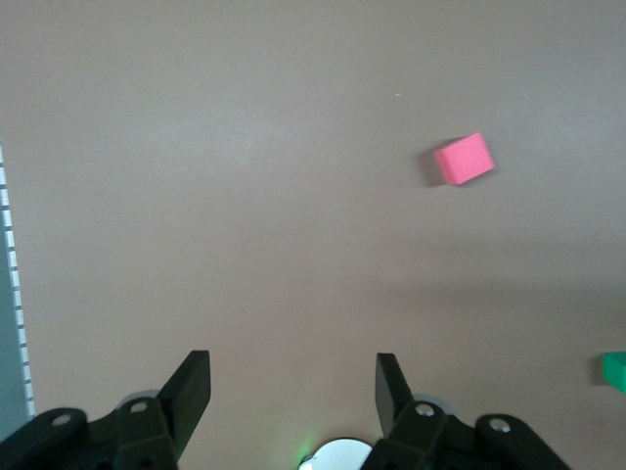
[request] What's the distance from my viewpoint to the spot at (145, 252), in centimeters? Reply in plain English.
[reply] Looking through the camera, the spot at (145, 252) is about 70 centimeters away.
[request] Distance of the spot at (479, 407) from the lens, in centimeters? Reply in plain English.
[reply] Along the camera's viewing axis, the spot at (479, 407) is 70 centimeters out.
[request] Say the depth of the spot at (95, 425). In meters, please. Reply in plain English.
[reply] In camera coordinates, the spot at (95, 425) has a depth of 0.11 meters.
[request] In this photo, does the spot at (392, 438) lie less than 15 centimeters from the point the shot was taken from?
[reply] Yep.
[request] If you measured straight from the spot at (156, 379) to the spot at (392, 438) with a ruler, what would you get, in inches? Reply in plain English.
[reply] The distance from the spot at (156, 379) to the spot at (392, 438) is 30 inches.
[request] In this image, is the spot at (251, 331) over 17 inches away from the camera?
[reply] Yep.
